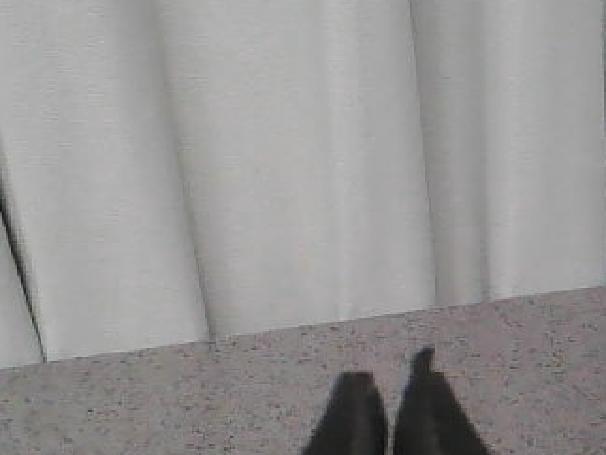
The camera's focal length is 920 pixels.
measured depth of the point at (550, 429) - 528 millimeters.
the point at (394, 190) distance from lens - 599 millimeters.
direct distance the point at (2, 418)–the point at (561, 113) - 397 millimeters.
